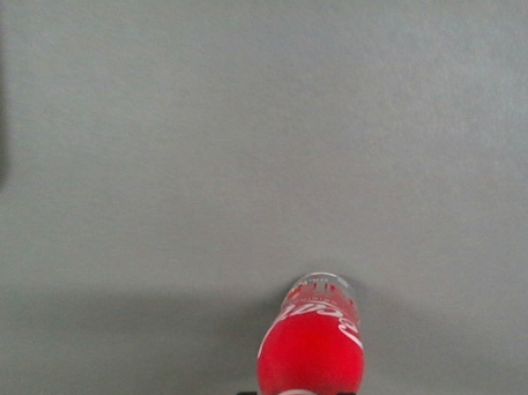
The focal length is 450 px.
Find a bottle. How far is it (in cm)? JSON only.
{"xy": [311, 356], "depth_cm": 17.4}
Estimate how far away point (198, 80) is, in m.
0.31
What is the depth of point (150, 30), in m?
0.30
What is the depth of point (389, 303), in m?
0.33
